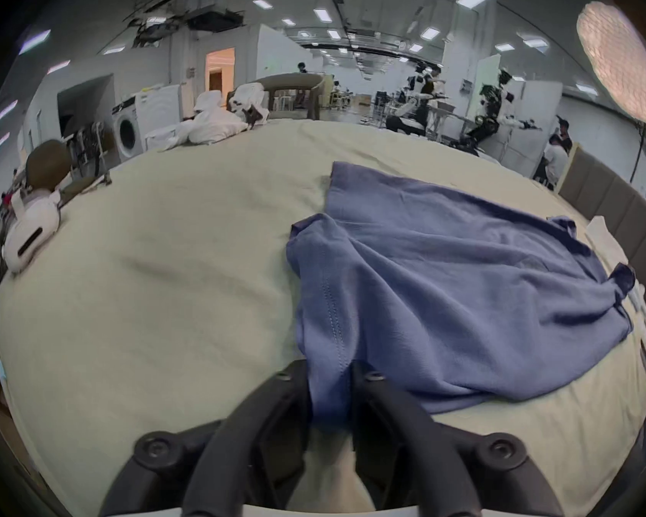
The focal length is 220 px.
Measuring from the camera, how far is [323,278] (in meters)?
0.137

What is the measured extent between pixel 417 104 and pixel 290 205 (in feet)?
13.821

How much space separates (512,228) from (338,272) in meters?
0.291

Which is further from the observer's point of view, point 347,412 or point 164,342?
point 164,342

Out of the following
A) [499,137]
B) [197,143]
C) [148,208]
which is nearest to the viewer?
[148,208]

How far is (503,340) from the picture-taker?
0.374ft

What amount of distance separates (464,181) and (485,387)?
0.440 m

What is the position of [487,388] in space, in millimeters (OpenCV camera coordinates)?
(99, 77, 89)

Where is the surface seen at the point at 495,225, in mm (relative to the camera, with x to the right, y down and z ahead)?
(233, -49, 232)

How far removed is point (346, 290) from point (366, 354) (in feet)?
0.130

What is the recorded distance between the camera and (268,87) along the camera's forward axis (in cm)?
127.5

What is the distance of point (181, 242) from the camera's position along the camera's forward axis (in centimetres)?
17.9

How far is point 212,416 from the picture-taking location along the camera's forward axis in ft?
0.266

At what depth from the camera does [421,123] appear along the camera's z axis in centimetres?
321.8

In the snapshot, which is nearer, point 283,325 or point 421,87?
point 283,325

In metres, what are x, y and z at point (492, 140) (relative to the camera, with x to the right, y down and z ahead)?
(2.897, -2.112, 2.647)

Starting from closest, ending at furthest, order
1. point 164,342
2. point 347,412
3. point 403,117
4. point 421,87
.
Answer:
point 347,412 → point 164,342 → point 421,87 → point 403,117

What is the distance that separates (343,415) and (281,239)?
14.4 centimetres

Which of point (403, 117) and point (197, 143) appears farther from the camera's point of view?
point (403, 117)

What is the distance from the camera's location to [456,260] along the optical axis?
0.559ft

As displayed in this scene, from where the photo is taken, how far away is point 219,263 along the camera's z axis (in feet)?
0.528

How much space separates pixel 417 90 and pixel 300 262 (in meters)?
4.222

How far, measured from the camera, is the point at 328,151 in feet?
1.363
